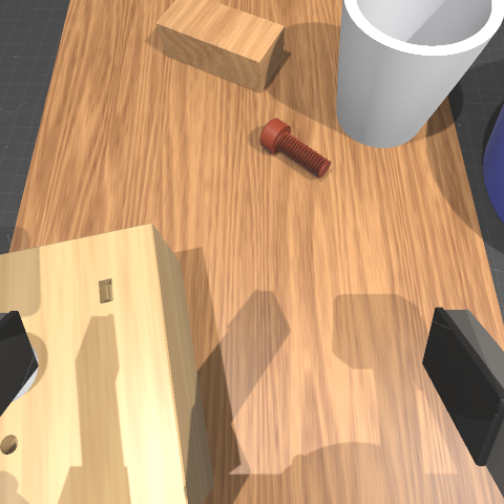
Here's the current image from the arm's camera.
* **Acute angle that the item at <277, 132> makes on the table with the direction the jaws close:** 41 degrees
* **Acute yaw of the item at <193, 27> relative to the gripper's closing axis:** 28 degrees
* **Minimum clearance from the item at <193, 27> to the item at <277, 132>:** 2.8 cm
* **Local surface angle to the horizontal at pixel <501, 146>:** 77 degrees
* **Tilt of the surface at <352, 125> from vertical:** 7 degrees
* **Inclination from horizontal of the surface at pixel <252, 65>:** 89 degrees
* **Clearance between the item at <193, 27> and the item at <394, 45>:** 3.7 cm
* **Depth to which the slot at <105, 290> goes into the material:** 0.5 cm
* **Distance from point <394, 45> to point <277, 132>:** 6.2 cm
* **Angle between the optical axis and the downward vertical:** 21 degrees
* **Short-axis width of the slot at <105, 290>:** 0.4 cm
